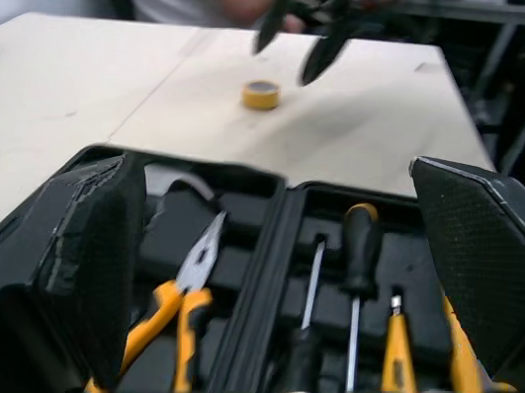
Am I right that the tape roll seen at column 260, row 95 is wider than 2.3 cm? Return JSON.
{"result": true}
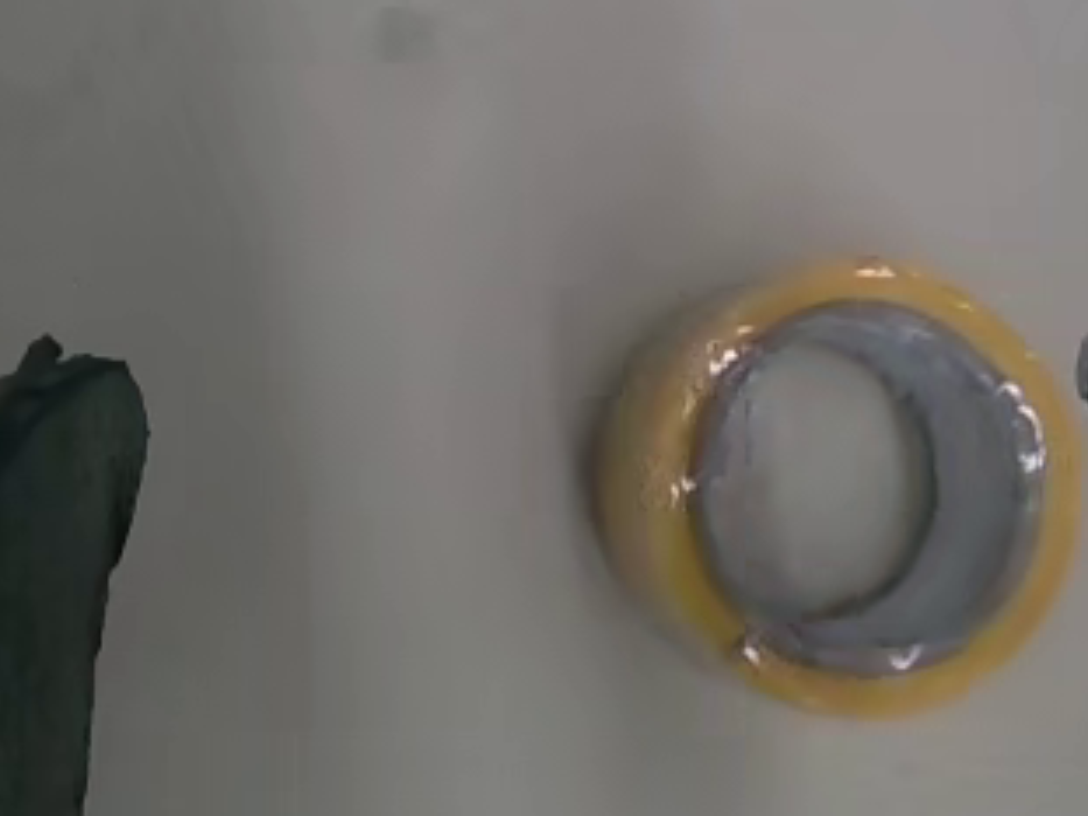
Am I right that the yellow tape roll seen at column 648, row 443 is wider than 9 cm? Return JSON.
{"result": false}
